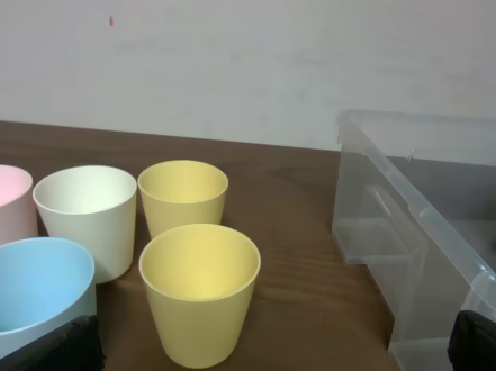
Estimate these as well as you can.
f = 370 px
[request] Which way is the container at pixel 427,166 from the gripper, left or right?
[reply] Right
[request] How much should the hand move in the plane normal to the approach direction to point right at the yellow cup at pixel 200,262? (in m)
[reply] Left by 0.051 m / down by 0.088 m
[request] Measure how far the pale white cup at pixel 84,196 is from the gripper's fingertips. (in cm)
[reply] About 28.5 cm
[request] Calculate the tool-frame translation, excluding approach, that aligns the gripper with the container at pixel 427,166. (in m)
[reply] Right by 0.178 m / down by 0.071 m
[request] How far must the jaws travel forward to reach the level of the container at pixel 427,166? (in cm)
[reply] About 31.5 cm
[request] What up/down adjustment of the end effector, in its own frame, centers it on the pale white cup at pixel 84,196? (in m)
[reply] Down by 0.065 m
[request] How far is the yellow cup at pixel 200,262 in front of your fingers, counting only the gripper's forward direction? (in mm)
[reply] About 155 mm
